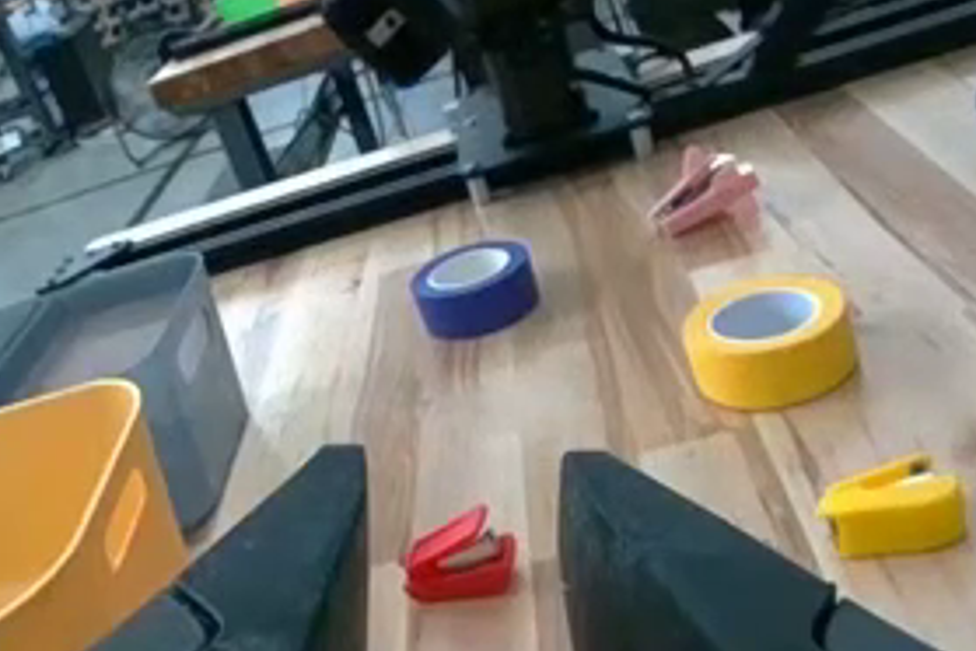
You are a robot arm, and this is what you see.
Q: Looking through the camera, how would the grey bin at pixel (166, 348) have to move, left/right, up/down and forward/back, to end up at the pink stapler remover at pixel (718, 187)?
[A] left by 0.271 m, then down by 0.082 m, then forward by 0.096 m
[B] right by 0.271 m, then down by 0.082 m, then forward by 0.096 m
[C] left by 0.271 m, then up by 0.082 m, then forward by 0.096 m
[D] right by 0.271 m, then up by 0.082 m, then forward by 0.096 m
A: [D] right by 0.271 m, then up by 0.082 m, then forward by 0.096 m
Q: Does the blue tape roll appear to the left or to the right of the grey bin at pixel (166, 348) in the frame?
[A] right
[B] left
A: [A] right
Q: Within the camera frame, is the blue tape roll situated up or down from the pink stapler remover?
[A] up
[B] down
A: [B] down
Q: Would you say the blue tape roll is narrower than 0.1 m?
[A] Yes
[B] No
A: [A] Yes
